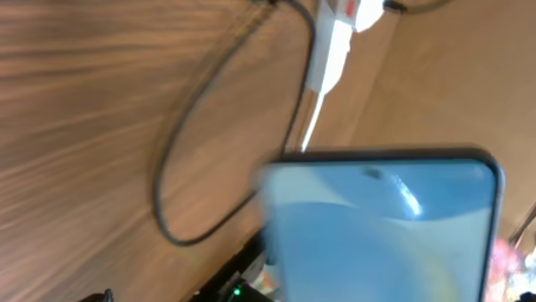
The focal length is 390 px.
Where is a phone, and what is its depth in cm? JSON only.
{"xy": [381, 218], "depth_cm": 12.1}
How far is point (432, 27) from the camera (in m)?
0.771
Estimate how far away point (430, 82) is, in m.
0.820
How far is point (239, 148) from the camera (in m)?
0.388
